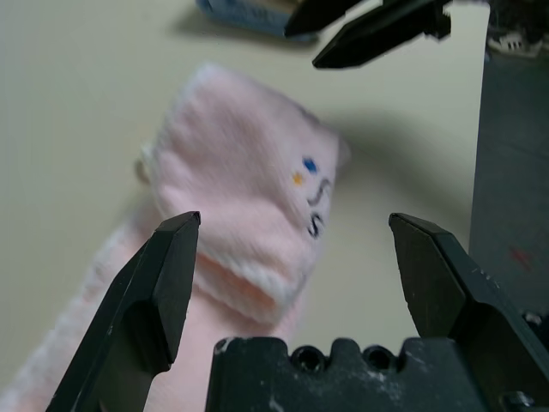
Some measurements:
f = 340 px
### From this vantage point, how far off is point (471,65)?
40.2 centimeters

### I'd like to know which is nearer the camera: point (213,243) or point (437,205).
point (213,243)

### Compute the depth of point (458,318) in camera coordinates.
7.8 centimeters

### Need depth of point (51,354) from the camera.
17.7 centimeters

### What depth does the camera see point (515,87) at?
169.8 centimeters

### What's the distance from my viewpoint to point (524,214)?
124.7 centimeters

### Point (471,65) is how far from point (437,205)?
24.3 centimeters

